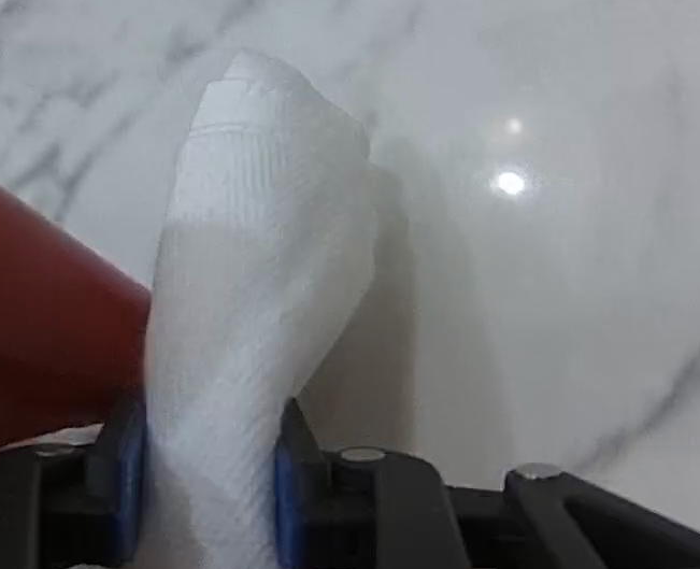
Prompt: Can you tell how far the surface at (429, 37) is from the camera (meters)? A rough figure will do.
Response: I'd say 0.24 m.

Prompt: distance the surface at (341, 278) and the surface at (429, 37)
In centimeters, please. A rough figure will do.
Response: About 13 cm, straight-line.

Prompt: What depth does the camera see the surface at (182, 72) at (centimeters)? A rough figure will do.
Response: About 31 cm from the camera.

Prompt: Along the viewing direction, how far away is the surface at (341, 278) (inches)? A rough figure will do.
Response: Maybe 6 in.

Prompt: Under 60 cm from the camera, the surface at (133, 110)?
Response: yes

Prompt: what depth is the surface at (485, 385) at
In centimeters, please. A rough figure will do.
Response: Maybe 18 cm.

